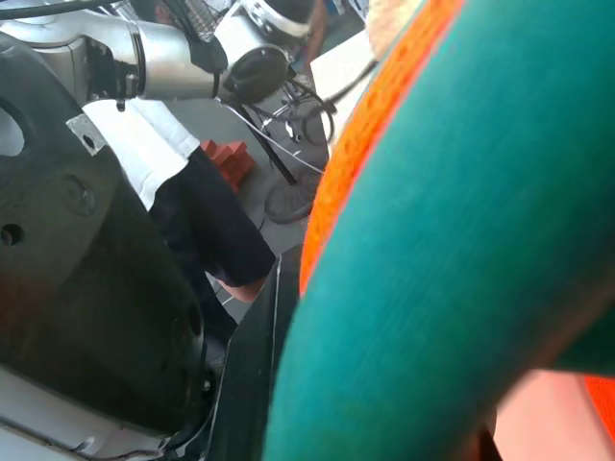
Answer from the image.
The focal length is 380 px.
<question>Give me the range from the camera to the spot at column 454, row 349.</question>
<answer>5.1 centimetres.</answer>
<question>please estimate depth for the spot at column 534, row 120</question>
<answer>4.6 centimetres.</answer>
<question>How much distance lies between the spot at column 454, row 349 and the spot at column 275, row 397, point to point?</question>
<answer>2.9 centimetres.</answer>
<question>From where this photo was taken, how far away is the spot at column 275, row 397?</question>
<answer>6.1 centimetres.</answer>
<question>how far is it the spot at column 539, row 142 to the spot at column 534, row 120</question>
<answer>0.3 centimetres.</answer>
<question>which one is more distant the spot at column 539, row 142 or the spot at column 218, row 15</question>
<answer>The spot at column 218, row 15.</answer>
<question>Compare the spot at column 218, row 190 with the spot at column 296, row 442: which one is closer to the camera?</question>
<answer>The spot at column 296, row 442.</answer>
